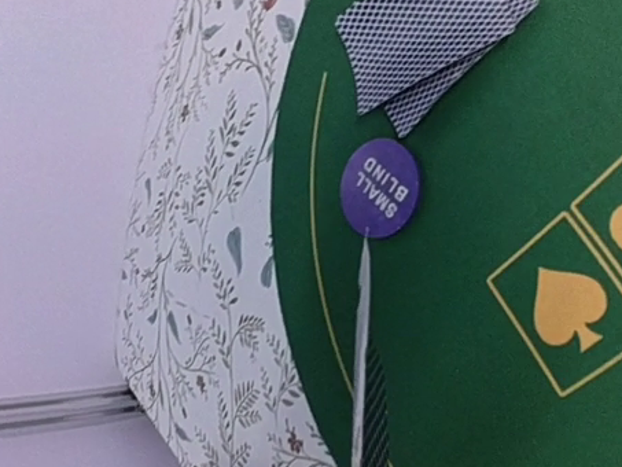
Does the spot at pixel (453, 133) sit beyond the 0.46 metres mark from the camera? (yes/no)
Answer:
No.
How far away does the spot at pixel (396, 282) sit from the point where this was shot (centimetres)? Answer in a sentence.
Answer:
Relative to the camera, the spot at pixel (396, 282) sits at a depth of 21.0 centimetres.
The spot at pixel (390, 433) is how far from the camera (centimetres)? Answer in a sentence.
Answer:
The z-distance from the camera to the spot at pixel (390, 433) is 20.7 centimetres.
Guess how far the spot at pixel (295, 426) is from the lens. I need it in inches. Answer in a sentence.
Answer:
The spot at pixel (295, 426) lies at roughly 10.3 inches from the camera.
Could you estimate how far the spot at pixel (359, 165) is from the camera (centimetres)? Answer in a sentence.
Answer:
The distance from the camera to the spot at pixel (359, 165) is 22.4 centimetres.
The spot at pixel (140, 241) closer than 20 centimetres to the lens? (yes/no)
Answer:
No.
